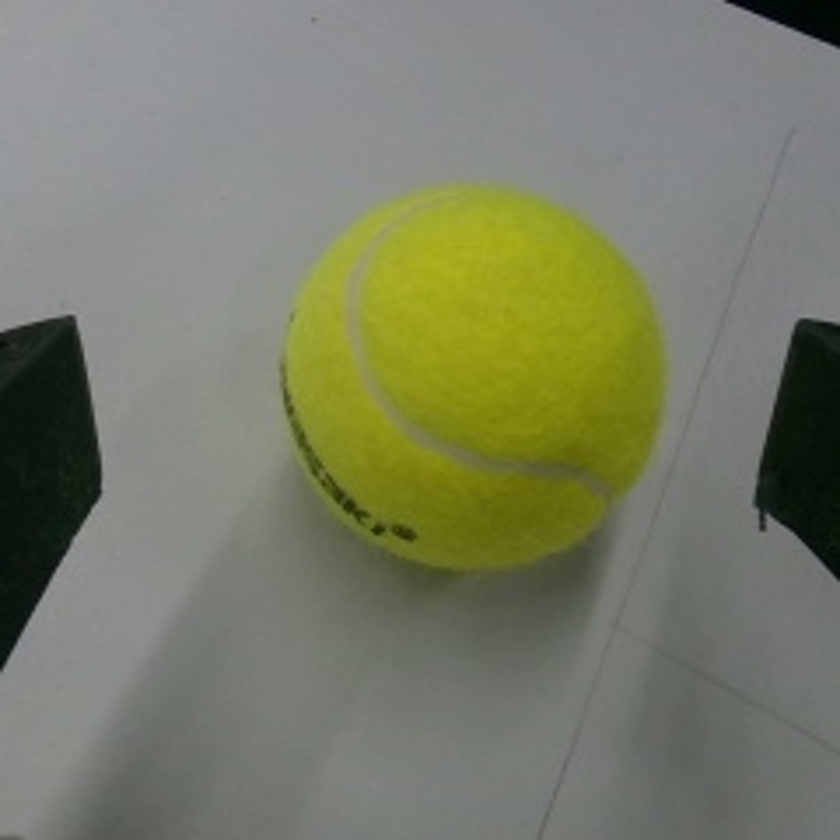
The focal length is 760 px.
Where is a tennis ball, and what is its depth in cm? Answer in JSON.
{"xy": [477, 351], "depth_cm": 10.5}
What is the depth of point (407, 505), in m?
0.113
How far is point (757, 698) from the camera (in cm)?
14.9
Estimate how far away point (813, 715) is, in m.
0.149
